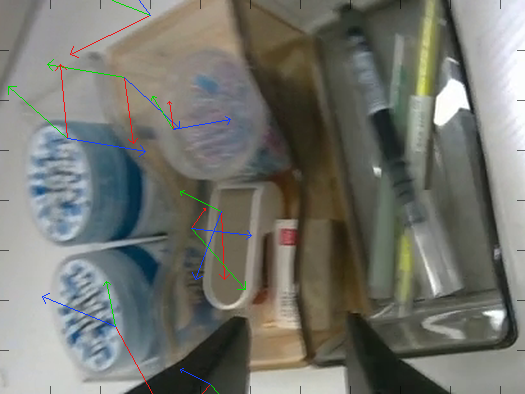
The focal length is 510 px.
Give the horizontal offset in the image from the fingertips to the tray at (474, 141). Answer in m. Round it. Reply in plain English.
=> Around 0.08 m right.
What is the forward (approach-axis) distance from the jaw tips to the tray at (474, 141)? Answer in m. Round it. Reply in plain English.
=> Something like 0.10 m.
